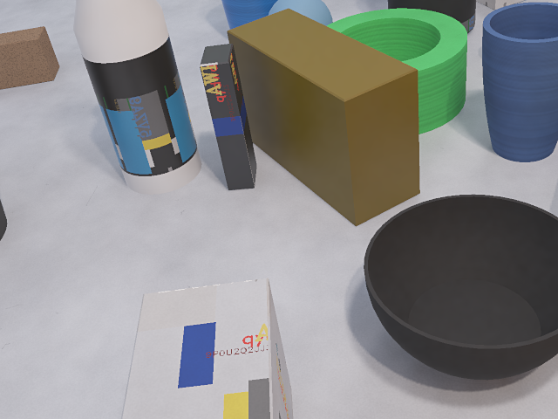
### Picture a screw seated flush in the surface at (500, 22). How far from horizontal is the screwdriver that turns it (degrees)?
1 degree.

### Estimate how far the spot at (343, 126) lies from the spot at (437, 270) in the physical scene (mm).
89 mm.

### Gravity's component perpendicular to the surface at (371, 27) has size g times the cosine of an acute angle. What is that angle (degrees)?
90 degrees.

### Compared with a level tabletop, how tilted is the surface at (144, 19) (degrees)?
67 degrees.

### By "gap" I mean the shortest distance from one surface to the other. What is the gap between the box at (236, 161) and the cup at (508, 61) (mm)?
147 mm.

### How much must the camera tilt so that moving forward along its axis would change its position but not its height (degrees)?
37 degrees.

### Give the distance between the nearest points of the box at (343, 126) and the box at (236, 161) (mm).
12 mm.

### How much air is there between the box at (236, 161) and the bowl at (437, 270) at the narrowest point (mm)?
127 mm.

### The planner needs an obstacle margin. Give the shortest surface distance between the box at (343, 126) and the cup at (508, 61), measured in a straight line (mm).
54 mm.

